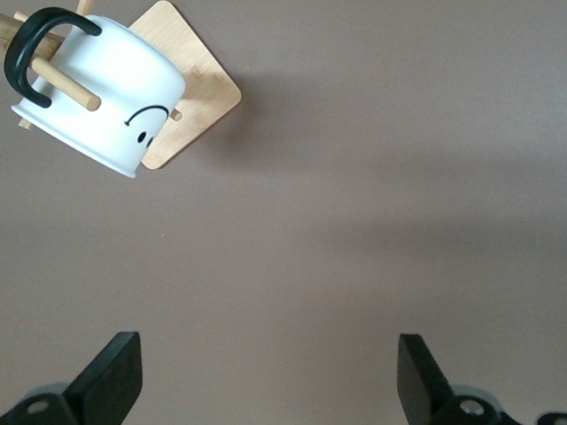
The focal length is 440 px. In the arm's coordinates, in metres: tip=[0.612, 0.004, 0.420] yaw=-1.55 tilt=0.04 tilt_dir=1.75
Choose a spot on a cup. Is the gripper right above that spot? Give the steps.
Cup: at (115, 63)
Going straight down, the gripper lands at: (304, 208)
Error right in the picture ≈ -0.114 m
Error up in the picture ≈ 0.137 m
Picture right, in the arm's axes = (cos(yaw), sin(yaw)) = (cos(-1.55), sin(-1.55)) = (0.021, -1.000)
Picture up, in the arm's axes = (-sin(yaw), cos(yaw)) = (1.000, 0.021)
Move = error right * picture right + error up * picture up = -0.114 * (0.021, -1.000) + 0.137 * (1.000, 0.021) = (0.135, 0.117) m
New position = tip + move = (0.612, 0.004) + (0.135, 0.117) = (0.747, 0.121) m
Distance to move = sqrt(0.135^2 + 0.117^2) = 0.179 m
Lined up (within 0.02 m)? 0.179 >= 0.02, so no
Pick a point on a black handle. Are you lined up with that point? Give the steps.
Black handle: at (32, 32)
Going straight down, the gripper lands at: (304, 208)
Error right in the picture ≈ -0.147 m
Error up in the picture ≈ 0.150 m
Picture right, in the arm's axes = (cos(yaw), sin(yaw)) = (cos(-1.55), sin(-1.55)) = (0.021, -1.000)
Picture up, in the arm's axes = (-sin(yaw), cos(yaw)) = (1.000, 0.021)
Move = error right * picture right + error up * picture up = -0.147 * (0.021, -1.000) + 0.150 * (1.000, 0.021) = (0.147, 0.150) m
New position = tip + move = (0.612, 0.004) + (0.147, 0.150) = (0.759, 0.154) m
Distance to move = sqrt(0.147^2 + 0.150^2) = 0.210 m
Lined up (within 0.02 m)? 0.210 >= 0.02, so no
